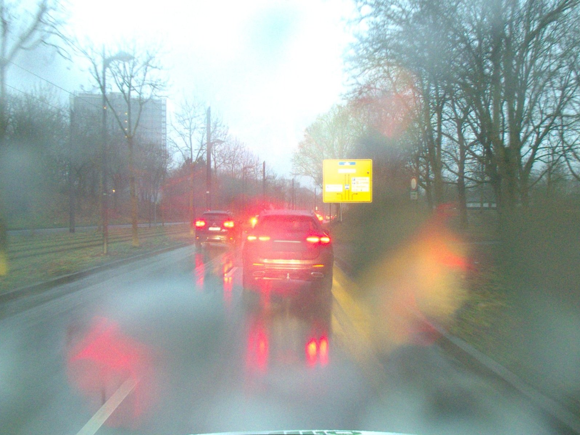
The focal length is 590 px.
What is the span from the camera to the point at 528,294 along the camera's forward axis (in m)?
10.1

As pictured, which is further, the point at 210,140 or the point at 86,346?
the point at 210,140

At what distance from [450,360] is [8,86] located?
1037 centimetres

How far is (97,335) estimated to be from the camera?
7279 millimetres

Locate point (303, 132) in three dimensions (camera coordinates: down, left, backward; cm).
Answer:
(-588, -98, -4226)

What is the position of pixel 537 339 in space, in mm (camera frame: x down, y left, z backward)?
(1333, -2825, -6732)

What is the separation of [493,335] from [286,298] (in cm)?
472

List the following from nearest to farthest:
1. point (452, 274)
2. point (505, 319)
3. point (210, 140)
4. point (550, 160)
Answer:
point (505, 319) → point (452, 274) → point (210, 140) → point (550, 160)

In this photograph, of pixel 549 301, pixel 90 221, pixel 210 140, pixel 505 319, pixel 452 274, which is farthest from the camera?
pixel 90 221

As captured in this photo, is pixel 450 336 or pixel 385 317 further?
pixel 385 317

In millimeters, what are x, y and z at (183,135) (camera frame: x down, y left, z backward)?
(-4635, 6298, -34505)

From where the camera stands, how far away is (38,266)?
15.1 m

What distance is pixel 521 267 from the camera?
48.1ft

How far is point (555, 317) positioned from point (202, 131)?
29.0 meters

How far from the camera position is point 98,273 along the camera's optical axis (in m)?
14.8

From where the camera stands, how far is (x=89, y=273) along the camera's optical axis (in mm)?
14115

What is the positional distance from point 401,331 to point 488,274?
29.2m

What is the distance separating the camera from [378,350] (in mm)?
41107

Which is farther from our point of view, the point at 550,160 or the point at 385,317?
the point at 550,160

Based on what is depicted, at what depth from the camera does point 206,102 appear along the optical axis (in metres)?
34.9

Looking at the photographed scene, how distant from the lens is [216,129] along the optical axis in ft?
116

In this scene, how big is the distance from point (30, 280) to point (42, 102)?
27.3m

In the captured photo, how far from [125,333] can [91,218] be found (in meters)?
67.7
